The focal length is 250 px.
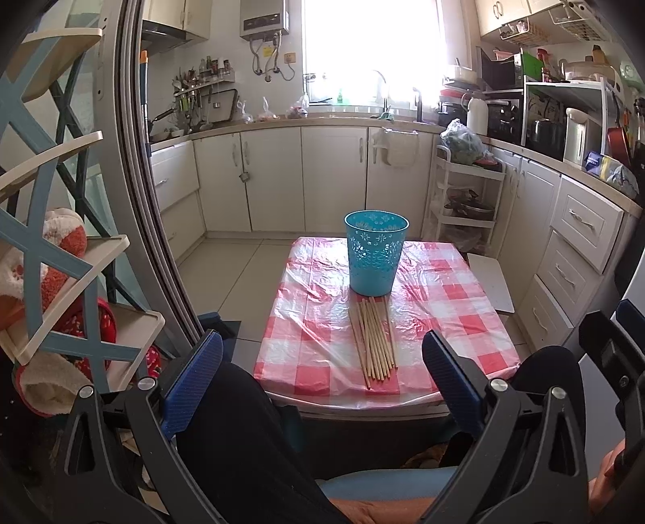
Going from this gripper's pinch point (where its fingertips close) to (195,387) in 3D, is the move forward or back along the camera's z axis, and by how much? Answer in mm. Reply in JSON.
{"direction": "back", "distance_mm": 49}

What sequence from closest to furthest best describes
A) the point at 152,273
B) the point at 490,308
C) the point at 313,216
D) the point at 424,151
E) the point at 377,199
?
1. the point at 152,273
2. the point at 490,308
3. the point at 424,151
4. the point at 377,199
5. the point at 313,216

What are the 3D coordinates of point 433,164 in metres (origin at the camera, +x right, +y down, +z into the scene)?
(0.629, -0.548, 1.215)

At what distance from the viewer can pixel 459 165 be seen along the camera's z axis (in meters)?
0.981

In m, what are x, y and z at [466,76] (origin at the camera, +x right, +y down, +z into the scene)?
(0.967, -1.235, 1.086)

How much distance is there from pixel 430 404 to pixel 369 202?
1.236m

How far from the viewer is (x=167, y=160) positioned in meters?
1.091

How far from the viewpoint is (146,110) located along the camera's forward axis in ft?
1.355

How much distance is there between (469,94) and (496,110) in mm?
264

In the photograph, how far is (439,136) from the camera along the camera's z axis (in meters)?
1.142

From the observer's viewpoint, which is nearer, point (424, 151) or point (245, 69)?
point (424, 151)

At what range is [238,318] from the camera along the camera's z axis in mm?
1067

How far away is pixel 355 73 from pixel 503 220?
1.459m

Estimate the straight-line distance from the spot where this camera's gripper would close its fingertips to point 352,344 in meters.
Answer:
0.323

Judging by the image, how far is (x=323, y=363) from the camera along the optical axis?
390 mm

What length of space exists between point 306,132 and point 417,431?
4.772 feet

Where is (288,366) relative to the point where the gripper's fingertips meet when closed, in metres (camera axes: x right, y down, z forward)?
(-0.053, 0.138, 0.253)

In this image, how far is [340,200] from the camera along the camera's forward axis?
4.713 ft

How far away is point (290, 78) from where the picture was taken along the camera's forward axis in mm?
1477

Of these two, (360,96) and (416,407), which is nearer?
(416,407)

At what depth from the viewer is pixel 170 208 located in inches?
48.26

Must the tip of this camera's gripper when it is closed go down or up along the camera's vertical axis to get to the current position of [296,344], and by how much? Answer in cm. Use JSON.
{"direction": "down", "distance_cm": 11.3}

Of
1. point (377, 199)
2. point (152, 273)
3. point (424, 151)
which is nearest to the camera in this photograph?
point (152, 273)

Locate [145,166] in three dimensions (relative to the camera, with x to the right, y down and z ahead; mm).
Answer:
(-332, -181, 358)

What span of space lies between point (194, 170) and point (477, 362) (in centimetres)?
168.0

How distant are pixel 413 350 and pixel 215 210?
1545mm

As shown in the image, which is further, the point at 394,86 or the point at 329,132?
the point at 394,86
